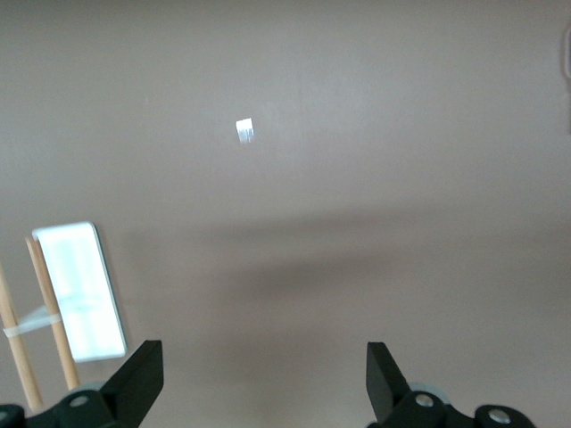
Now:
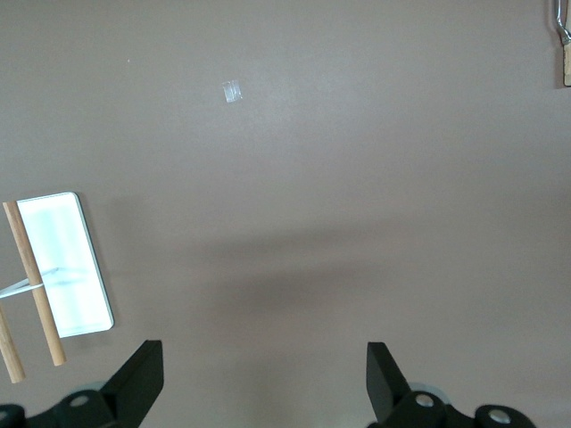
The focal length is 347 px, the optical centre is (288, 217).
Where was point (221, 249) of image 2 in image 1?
[232, 281]
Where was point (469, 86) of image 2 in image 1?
[481, 128]
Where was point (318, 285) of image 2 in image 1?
[326, 319]
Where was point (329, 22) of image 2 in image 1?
[342, 64]
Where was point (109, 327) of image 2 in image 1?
[122, 353]
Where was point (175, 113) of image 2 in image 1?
[189, 150]
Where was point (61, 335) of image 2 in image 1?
[75, 360]
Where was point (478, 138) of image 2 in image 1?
[489, 179]
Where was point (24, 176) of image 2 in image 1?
[45, 207]
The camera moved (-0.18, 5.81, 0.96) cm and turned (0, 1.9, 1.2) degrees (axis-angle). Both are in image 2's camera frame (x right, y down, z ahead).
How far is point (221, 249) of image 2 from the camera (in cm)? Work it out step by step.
Match in image 1: (232, 281)
Lens distortion: small
Without the rotation = (232, 281) rotated by (0, -1.9, -1.2) degrees = (221, 283)
Parallax in y = 283 − 249 = 34 px
Pixels from centre = 283 − 217 = 66 px
Depth = (focal length × move down − pixels from centre × move ahead) ÷ parallax = (347 × 5.81 − 66 × 0.96) ÷ 34 = (2016.07 − 63.36) ÷ 34 = 1952.71 ÷ 34 = 57.4 cm
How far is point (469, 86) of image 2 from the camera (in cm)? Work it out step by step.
Match in image 1: (481, 128)
Lens distortion: small
Without the rotation = (481, 128) rotated by (0, -1.9, -1.2) degrees = (464, 126)
Parallax in y = 126 − 86 = 40 px
Pixels from centre = 126 − 217 = -91 px
Depth = (focal length × move down − pixels from centre × move ahead) ÷ parallax = (347 × 5.81 − (-91) × 0.96) ÷ 40 = (2016.07 − (-87.36)) ÷ 40 = 2103.43 ÷ 40 = 52.6 cm
